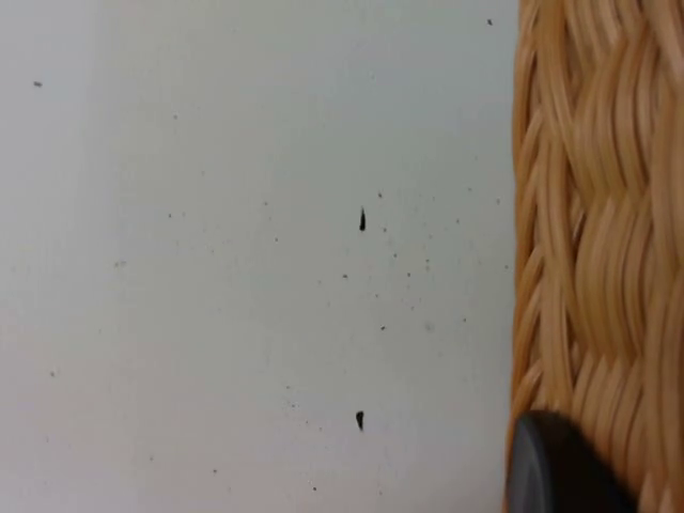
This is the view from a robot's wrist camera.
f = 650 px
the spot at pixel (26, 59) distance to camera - 15.6cm.
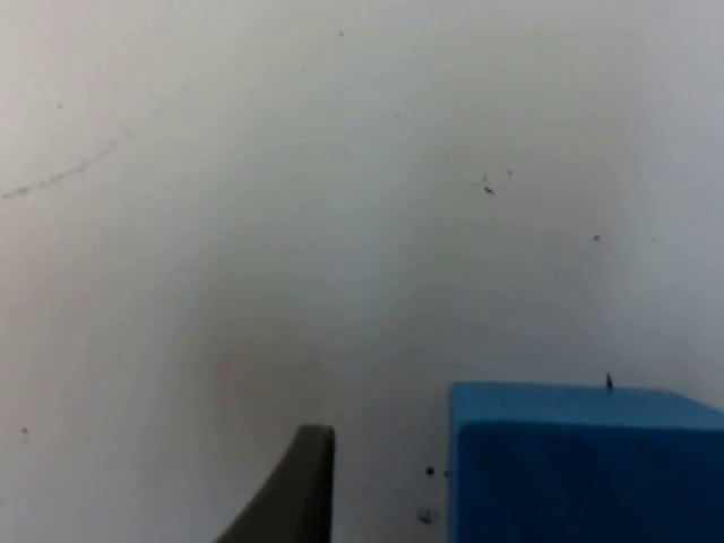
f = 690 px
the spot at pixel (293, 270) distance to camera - 15.8cm.
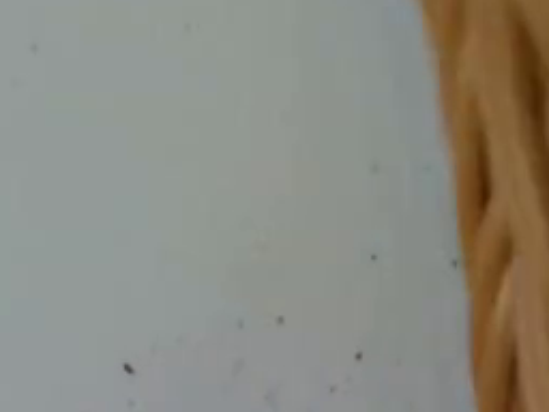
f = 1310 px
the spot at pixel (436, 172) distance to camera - 14.3cm.
